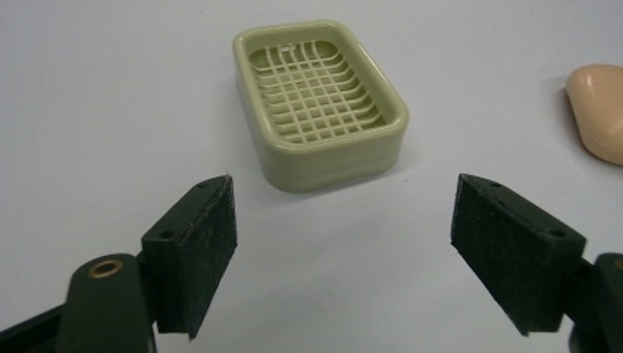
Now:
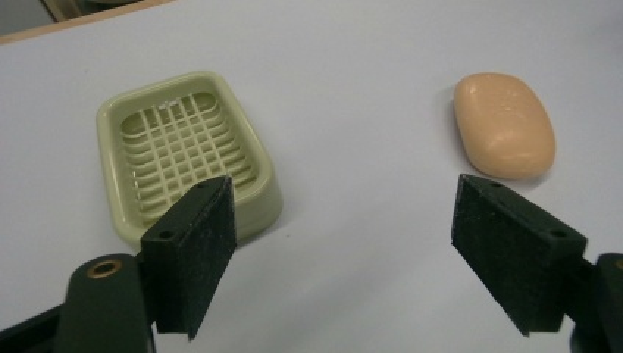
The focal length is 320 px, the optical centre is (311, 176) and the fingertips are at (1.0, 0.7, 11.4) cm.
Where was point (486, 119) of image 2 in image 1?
[609, 105]
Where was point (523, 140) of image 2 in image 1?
out of view
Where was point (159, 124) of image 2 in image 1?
[283, 63]
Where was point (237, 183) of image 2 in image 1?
[363, 123]
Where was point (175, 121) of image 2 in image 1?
[298, 63]
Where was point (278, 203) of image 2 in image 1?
[397, 150]
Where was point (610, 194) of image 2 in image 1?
out of view
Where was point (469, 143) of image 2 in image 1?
[587, 127]
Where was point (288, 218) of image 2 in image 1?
[405, 166]
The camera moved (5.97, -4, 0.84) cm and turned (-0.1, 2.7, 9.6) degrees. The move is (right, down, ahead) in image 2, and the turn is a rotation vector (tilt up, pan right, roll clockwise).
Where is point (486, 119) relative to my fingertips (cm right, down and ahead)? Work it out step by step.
In image 1: (609, 105)
Lens distortion: small
With the camera's turn undone = (609, 105) rotated by (0.1, -2.7, -9.6) degrees = (567, 62)
Disparity in x = 567 - 486 = 81 px
Pixels from centre = 567 - 311 = 256 px
Depth = (focal length * move right - pixels from centre * move ahead) / disparity = (320 * 5.97 - 256 * 0.84) / 81 = (1910.4 - 215.04) / 81 = 1695.36 / 81 = 20.9 cm
Right of the camera = (x - centre x) * depth / focal length = (486 - 311) * 20.9 / 320 = 11.4 cm
Down from the camera = (y - centre y) * depth / focal length = (119 - 176) * 20.9 / 320 = -3.7 cm
Offset = (right, down, depth) - fingertips = (11.4, -3.7, 20.9) - (1.0, 0.7, 11.4) = (10.4, -4.4, 9.5) cm
Between the fingers? no
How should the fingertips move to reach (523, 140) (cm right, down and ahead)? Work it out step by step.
In image 1: out of view, so can't triangulate
Depth by eye: about 19.3 cm
Right of the camera = (x - centre x) * depth / focal length = (523 - 311) * 19.3 / 320 = 12.8 cm
Down from the camera = (y - centre y) * depth / focal length = (140 - 176) * 19.3 / 320 = -2.2 cm
Offset = (right, down, depth) - fingertips = (12.8, -2.2, 19.3) - (1.0, 0.7, 11.4) = (11.8, -2.9, 7.9) cm
Between the fingers? no
